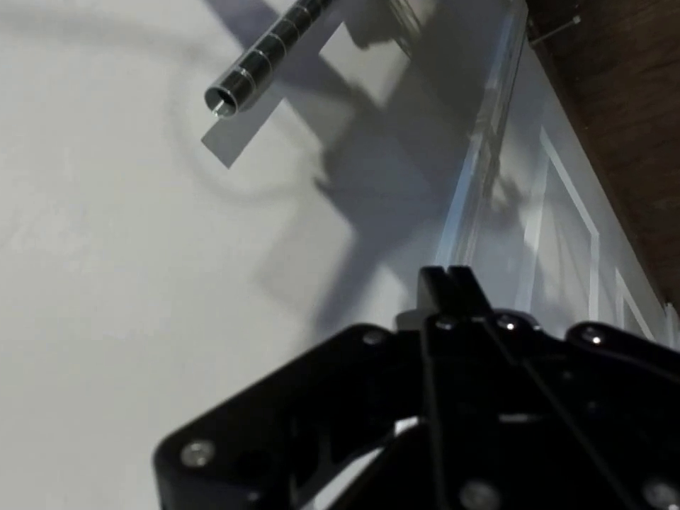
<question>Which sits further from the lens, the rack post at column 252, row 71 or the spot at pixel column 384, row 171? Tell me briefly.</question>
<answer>The spot at pixel column 384, row 171 lies farther out.</answer>
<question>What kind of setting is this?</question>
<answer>Indoors, by a pale wall</answer>
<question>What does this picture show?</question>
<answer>A black robotic gripper is in front of a pale wall, with a shiny ringed metal tube near the top and white paneled woodwork to the right.</answer>
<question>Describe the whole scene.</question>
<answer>A black gripper with visible screws fills the lower part of the view, with its narrow fingers together. Behind it is a pale surface crossed by dark, angular shadows, and a shiny hollow metal tube with evenly spaced rings comes in from the top. On the right are white trim and raised panel outlines, with a dark brown wood-like surface in the upper corner.</answer>
